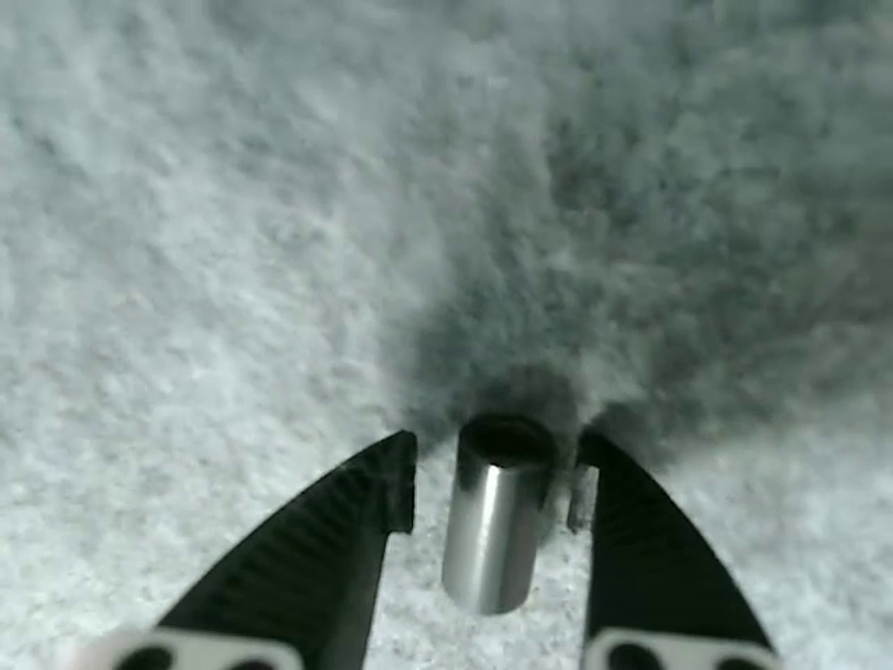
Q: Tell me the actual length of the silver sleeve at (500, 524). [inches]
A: 1.5 in, roughly.
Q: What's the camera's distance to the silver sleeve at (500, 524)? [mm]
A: Depth: 112 mm.
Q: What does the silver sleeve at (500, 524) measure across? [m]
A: 0.017 m, roughly.
